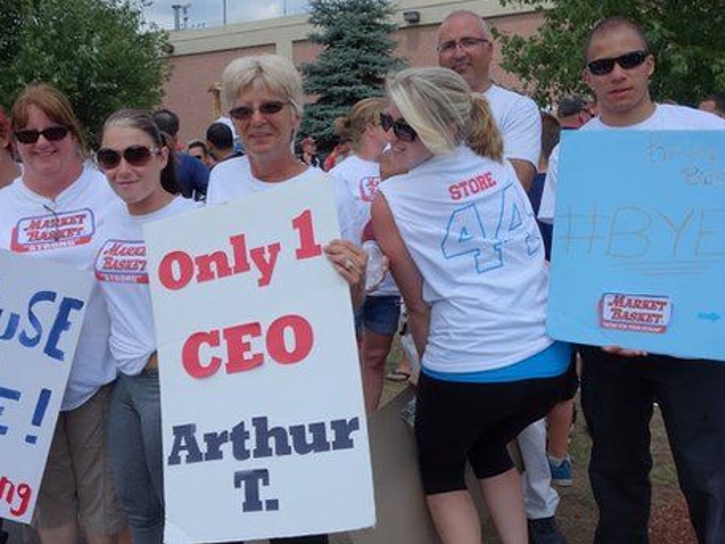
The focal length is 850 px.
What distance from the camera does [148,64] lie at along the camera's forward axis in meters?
21.4

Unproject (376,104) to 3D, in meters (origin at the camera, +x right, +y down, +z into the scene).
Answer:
(0.08, -0.96, 4.85)

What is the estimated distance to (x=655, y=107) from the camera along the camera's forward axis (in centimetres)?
299

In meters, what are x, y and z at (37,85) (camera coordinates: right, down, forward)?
(-1.14, -0.65, 2.90)

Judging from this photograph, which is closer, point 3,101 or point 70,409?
point 70,409

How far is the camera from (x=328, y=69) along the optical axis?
23.5 meters

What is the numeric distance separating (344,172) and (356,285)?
229cm

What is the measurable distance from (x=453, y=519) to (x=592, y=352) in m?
0.75

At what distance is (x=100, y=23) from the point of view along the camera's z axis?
19619 mm

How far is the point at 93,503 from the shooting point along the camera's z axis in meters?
3.03

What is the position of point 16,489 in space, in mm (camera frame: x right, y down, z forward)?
(-1182, 743, 2835)

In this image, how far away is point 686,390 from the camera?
2817 mm

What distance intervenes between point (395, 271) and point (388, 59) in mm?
21575

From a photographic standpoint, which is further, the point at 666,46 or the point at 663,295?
the point at 666,46

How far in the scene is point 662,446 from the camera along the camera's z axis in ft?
16.0

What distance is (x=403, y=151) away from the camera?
2765mm

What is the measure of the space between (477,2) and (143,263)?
88.7ft

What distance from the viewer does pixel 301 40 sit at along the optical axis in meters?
32.7

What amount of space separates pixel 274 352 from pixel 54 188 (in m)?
1.02

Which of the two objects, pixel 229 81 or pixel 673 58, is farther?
pixel 673 58

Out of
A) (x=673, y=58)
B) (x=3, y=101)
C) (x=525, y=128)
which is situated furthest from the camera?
(x=3, y=101)

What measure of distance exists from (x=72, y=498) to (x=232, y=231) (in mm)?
1272

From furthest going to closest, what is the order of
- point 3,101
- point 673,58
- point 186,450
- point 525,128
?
1. point 3,101
2. point 673,58
3. point 525,128
4. point 186,450
